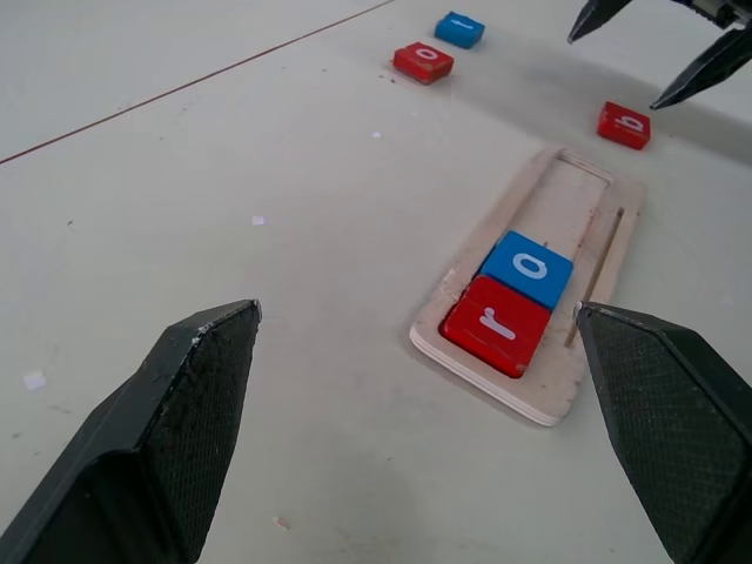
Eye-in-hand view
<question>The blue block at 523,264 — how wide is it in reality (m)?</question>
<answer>0.031 metres.</answer>
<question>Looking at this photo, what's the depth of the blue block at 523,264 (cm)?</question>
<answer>18.7 centimetres.</answer>
